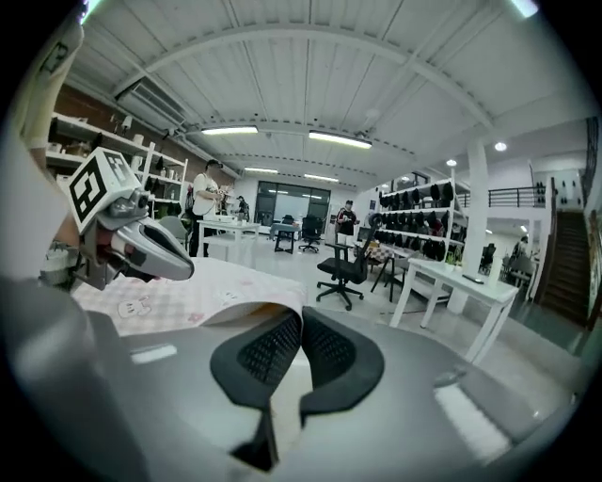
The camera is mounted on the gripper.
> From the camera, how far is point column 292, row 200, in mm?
about 4924 millimetres
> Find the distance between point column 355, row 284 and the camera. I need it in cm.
about 220.1 centimetres
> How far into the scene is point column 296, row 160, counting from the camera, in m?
about 4.299 metres
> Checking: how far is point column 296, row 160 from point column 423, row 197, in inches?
about 147.4 inches
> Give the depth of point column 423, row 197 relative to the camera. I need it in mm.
about 2011 millimetres
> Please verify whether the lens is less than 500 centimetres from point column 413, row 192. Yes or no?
yes
